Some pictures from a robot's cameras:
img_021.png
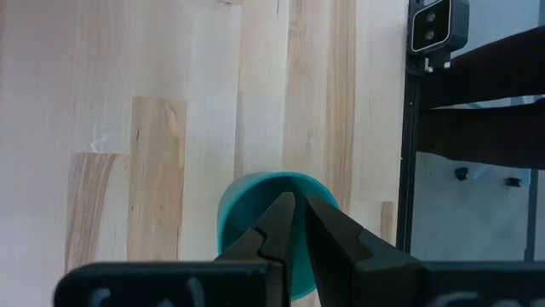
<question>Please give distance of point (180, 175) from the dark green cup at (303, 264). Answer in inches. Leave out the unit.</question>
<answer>5.0</answer>
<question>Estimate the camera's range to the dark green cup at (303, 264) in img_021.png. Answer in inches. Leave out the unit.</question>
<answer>7.2</answer>
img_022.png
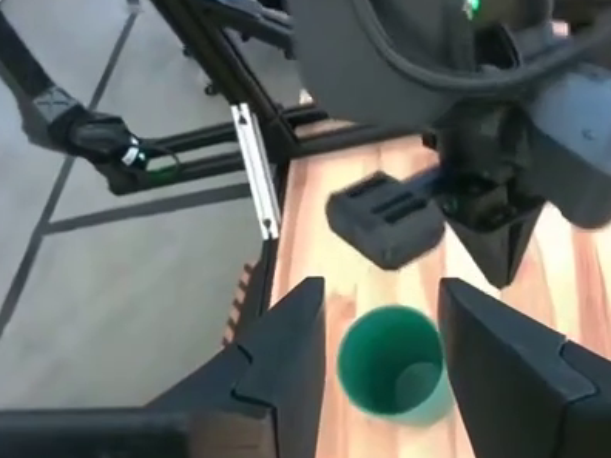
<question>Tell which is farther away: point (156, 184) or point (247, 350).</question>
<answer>point (156, 184)</answer>
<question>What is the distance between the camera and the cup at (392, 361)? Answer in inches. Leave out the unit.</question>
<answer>16.4</answer>
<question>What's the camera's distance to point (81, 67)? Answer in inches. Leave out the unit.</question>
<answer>116.2</answer>
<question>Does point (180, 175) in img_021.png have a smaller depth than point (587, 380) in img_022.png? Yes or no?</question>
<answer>No.</answer>
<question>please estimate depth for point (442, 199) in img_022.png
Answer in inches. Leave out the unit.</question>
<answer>9.1</answer>
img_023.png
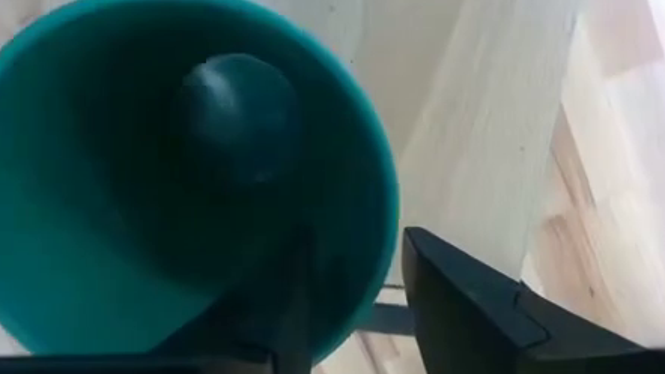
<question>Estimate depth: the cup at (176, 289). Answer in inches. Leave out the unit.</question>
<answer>4.9</answer>
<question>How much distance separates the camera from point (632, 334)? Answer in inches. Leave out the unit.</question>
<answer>15.1</answer>
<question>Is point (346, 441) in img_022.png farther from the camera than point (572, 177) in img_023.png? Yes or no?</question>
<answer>Yes.</answer>
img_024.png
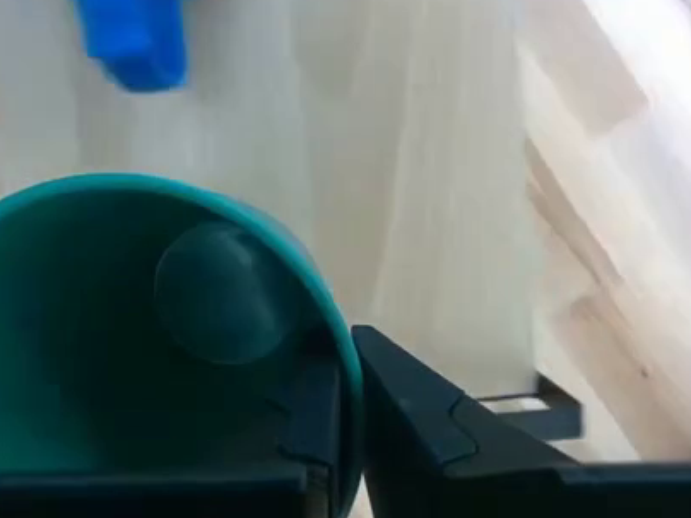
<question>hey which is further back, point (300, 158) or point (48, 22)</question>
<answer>point (48, 22)</answer>
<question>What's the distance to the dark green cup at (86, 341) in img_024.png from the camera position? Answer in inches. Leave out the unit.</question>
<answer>5.2</answer>
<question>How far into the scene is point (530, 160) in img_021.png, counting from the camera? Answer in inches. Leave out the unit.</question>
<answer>25.3</answer>
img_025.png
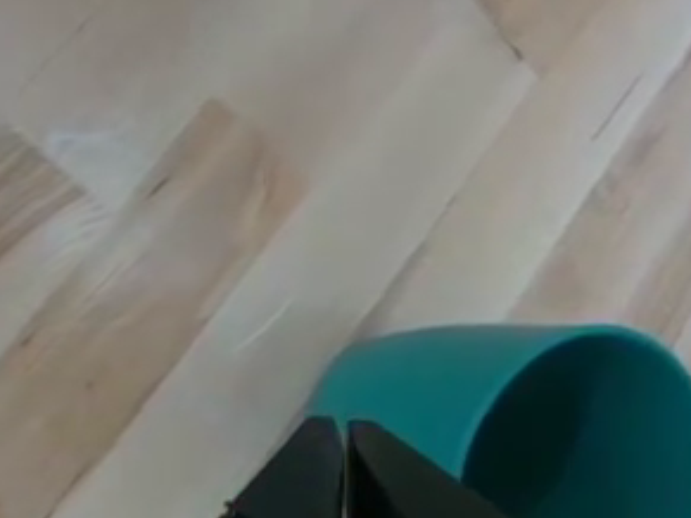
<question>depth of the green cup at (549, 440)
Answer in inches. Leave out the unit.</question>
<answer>9.2</answer>
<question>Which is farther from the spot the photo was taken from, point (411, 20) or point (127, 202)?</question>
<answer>point (411, 20)</answer>
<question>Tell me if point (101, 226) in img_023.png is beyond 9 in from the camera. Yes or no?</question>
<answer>No.</answer>
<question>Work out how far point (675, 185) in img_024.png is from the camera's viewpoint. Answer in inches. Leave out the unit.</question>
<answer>14.6</answer>
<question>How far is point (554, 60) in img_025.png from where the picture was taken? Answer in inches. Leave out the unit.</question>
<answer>11.8</answer>
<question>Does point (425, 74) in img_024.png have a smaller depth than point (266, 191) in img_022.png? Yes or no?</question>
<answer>Yes.</answer>
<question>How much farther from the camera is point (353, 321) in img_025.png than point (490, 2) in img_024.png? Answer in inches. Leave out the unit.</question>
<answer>2.3</answer>
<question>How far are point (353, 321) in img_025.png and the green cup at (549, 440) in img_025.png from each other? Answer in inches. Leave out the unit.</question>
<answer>2.9</answer>
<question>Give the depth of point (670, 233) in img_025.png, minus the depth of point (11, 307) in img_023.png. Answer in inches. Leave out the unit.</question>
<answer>9.4</answer>
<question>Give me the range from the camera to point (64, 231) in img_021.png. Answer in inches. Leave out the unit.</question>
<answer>8.4</answer>
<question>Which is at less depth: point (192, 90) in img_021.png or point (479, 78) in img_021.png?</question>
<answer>point (192, 90) in img_021.png</answer>
